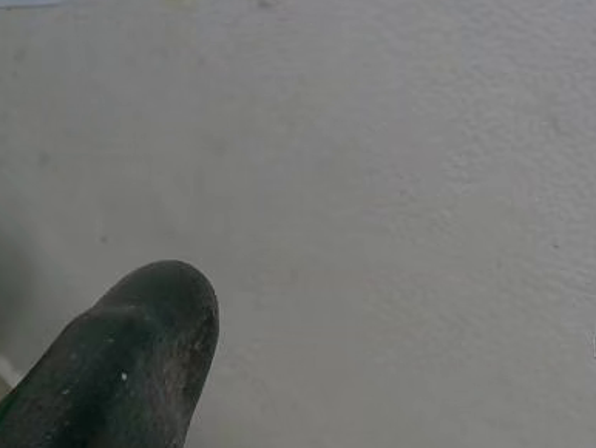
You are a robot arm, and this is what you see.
In camera coordinates, the spot at column 184, row 195 has a depth of 47.5 cm.
In camera coordinates, the spot at column 136, row 315 has a depth of 8.0 cm.
In camera coordinates, the spot at column 357, row 48 has a depth of 32.7 cm.
In camera coordinates, the spot at column 164, row 3 has a depth of 41.8 cm.
In camera coordinates, the spot at column 385, row 251 has a depth of 36.1 cm.
In camera coordinates, the spot at column 420, row 181 has a depth of 32.7 cm.
